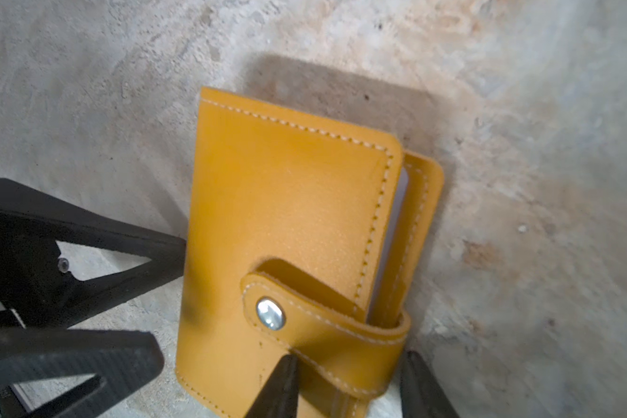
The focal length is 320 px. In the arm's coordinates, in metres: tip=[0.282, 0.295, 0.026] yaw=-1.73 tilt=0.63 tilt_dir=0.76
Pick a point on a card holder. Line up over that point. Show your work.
Card holder: at (296, 176)
Where the gripper would land: (341, 372)
Error right in the image ≈ -0.009 m
Error up in the image ≈ 0.054 m
Image right, in the arm's axes = (cos(yaw), sin(yaw)) = (cos(-1.73), sin(-1.73)) = (-0.159, -0.987)
Image up, in the arm's axes = (-sin(yaw), cos(yaw)) = (0.987, -0.159)
Move = error right × image right + error up × image up = -0.009 × (-0.159, -0.987) + 0.054 × (0.987, -0.159) = (0.055, 0.000) m
Goal = tip + move = (0.282, 0.295) + (0.055, 0.000) = (0.337, 0.295) m
Distance to move = √(0.055² + 0.000²) = 0.055 m
Already lined up (within 0.02 m)? 0.055 ≥ 0.02, so no
